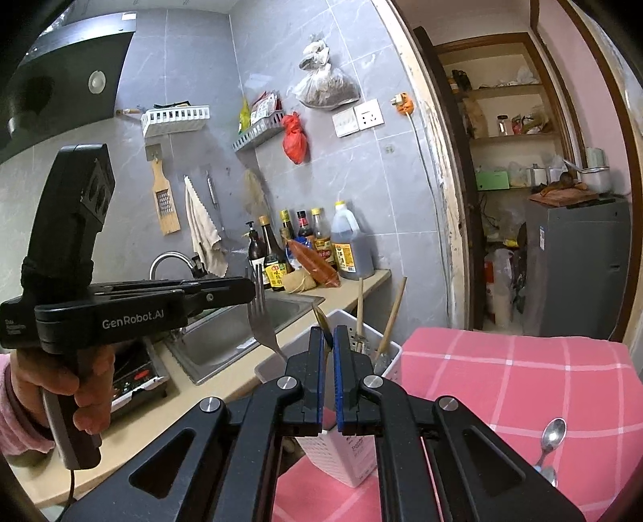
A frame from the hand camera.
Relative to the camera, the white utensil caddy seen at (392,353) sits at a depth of 21.9 cm.
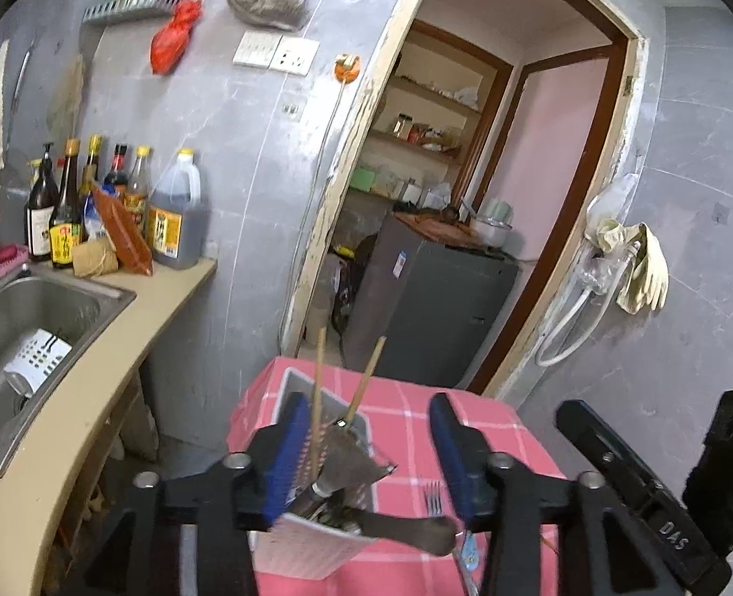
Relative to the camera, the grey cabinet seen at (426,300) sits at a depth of 121.1 cm.
